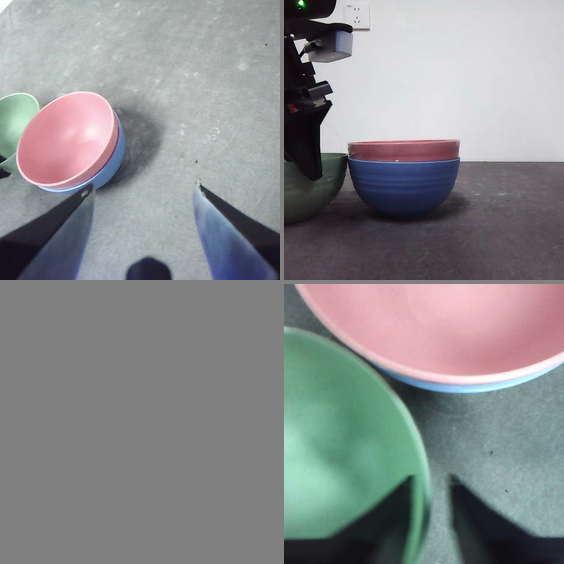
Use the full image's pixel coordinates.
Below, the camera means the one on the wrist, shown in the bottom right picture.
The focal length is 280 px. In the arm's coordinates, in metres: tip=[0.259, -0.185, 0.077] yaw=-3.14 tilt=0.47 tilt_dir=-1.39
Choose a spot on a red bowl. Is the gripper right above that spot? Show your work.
Red bowl: pixel (464, 322)
Going straight down, the gripper lands at: (433, 495)
Error right in the picture ≈ 0.016 m
Error up in the picture ≈ 0.105 m
Picture right, in the arm's axes = (cos(yaw), sin(yaw)) = (cos(-3.14), sin(-3.14)) = (-1.000, -0.002)
Picture up, in the arm's axes = (-sin(yaw), cos(yaw)) = (0.002, -1.000)
Move = error right × picture right + error up × picture up = 0.016 × (-1.000, -0.002) + 0.105 × (0.002, -1.000) = (-0.016, -0.105) m
New position = tip + move = (0.259, -0.185) + (-0.016, -0.105) = (0.243, -0.290) m
Length of the move = √((-0.016)² + (-0.105)²) = 0.106 m
Lined up (within 0.02 m)? 0.106 ≥ 0.02, so no
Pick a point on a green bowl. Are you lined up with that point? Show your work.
Green bowl: pixel (309, 445)
Going straight down, the gripper lands at: (433, 495)
Error right in the picture ≈ -0.092 m
Error up in the picture ≈ 0.025 m
Picture right, in the arm's axes = (cos(yaw), sin(yaw)) = (cos(-3.14), sin(-3.14)) = (-1.000, -0.002)
Picture up, in the arm's axes = (-sin(yaw), cos(yaw)) = (0.002, -1.000)
Move = error right × picture right + error up × picture up = -0.092 × (-1.000, -0.002) + 0.025 × (0.002, -1.000) = (0.092, -0.025) m
New position = tip + move = (0.259, -0.185) + (0.092, -0.025) = (0.351, -0.210) m
Length of the move = √(0.092² + (-0.025)²) = 0.095 m
Lined up (within 0.02 m)? 0.095 ≥ 0.02, so no
